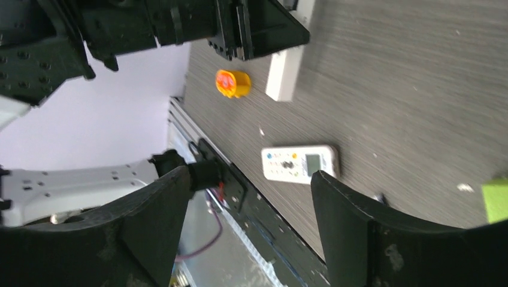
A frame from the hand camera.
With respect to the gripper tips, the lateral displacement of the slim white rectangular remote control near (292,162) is 5.2 centimeters right.
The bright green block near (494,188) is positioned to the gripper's right.
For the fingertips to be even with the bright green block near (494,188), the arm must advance 1.3 centimeters.
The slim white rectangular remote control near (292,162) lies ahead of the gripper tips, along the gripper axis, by 12.4 centimeters.
